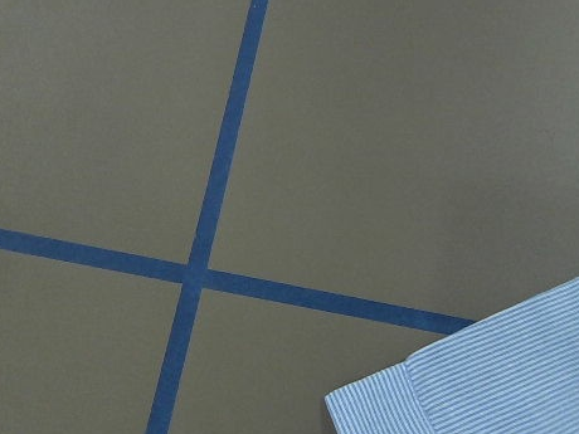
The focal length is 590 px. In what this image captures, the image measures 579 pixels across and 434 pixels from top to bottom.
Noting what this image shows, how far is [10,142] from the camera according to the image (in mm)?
317

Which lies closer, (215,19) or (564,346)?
(564,346)

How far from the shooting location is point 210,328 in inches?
11.62

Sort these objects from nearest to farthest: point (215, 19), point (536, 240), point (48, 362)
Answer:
1. point (48, 362)
2. point (536, 240)
3. point (215, 19)

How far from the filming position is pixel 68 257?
0.301 m

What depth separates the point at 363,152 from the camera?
32.8cm

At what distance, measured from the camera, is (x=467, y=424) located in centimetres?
28.2

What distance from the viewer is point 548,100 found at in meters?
0.345

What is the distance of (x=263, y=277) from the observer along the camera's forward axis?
11.98 inches

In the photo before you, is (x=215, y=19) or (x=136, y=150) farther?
(x=215, y=19)

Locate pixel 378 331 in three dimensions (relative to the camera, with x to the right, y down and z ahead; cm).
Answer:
(4.6, 5.9, 29.9)

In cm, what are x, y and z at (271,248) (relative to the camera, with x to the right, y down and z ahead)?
(-0.9, 1.7, 30.9)

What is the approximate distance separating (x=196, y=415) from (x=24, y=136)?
0.566ft

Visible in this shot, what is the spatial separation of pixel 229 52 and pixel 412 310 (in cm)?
17.9

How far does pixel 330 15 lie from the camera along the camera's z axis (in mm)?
352

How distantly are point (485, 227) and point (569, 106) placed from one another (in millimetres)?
97

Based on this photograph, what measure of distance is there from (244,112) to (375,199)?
8.8cm

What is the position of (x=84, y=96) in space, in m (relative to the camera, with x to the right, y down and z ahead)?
(-0.112, -0.067, 0.327)

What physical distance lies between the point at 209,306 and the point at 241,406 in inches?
2.02

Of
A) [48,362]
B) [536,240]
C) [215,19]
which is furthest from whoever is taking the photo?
[215,19]

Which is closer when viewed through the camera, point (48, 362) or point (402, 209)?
point (48, 362)

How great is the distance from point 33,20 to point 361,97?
0.193 meters

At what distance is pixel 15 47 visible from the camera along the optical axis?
0.333 meters
